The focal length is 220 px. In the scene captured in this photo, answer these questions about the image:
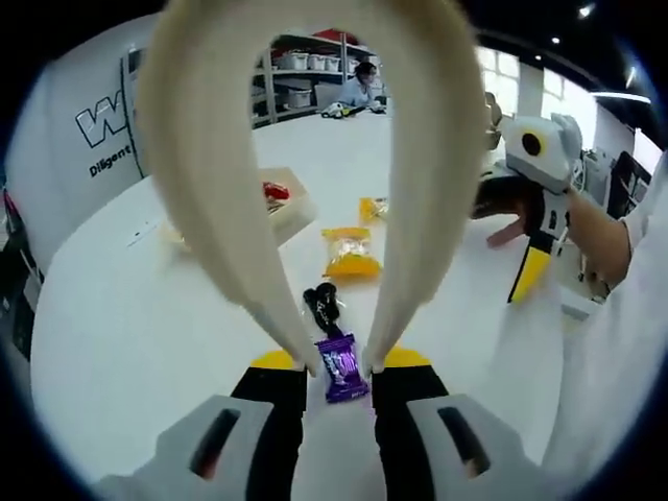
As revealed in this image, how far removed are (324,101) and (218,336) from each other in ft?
8.553

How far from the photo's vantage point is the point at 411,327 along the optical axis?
15.5 centimetres

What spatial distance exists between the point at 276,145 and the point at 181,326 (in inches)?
23.50

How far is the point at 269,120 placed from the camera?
2.076 metres

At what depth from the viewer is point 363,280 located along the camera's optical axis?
19.2 cm

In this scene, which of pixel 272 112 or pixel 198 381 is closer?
pixel 198 381

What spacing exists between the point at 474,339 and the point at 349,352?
0.100m

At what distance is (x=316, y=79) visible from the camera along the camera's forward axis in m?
2.422

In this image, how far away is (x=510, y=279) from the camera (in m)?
0.181

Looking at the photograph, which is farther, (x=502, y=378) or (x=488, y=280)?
(x=488, y=280)

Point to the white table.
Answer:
(125, 313)

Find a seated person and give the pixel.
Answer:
[365, 81]

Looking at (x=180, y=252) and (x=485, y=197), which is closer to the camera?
(x=485, y=197)

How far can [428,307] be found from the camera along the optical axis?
0.167 meters

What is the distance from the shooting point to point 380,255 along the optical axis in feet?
0.708

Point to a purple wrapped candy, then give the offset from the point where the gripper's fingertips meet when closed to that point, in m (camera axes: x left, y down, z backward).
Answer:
(340,370), offset (-0.004, 0.026, -0.002)

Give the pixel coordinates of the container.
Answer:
[297, 204]

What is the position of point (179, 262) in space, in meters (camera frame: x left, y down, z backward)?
(0.195, 0.015, -0.218)

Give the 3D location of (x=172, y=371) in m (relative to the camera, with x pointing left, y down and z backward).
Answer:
(0.134, 0.097, -0.120)

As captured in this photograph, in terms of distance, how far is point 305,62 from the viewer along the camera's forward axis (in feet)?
6.605

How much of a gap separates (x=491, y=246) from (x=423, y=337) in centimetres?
15.7
